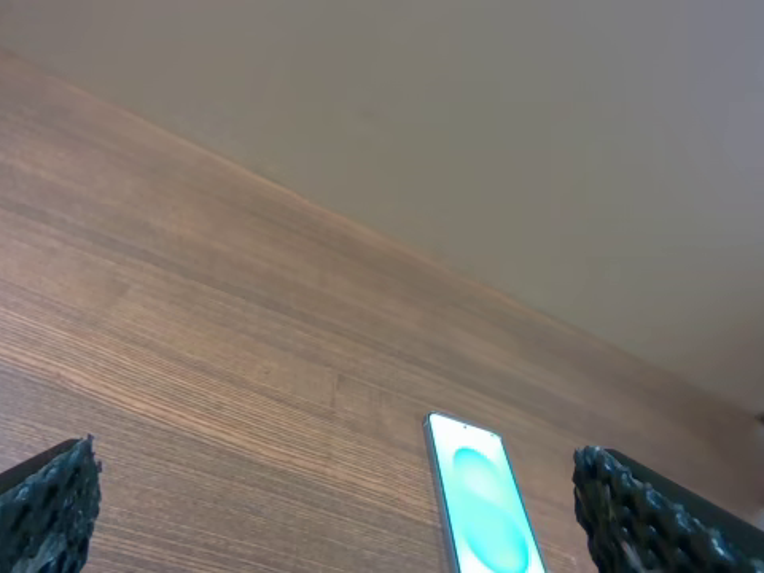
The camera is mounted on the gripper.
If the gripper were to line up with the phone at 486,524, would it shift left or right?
right
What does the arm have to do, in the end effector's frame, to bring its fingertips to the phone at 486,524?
9.0 cm right, 21.2 cm down, 16.1 cm forward
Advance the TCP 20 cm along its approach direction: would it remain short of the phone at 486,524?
no
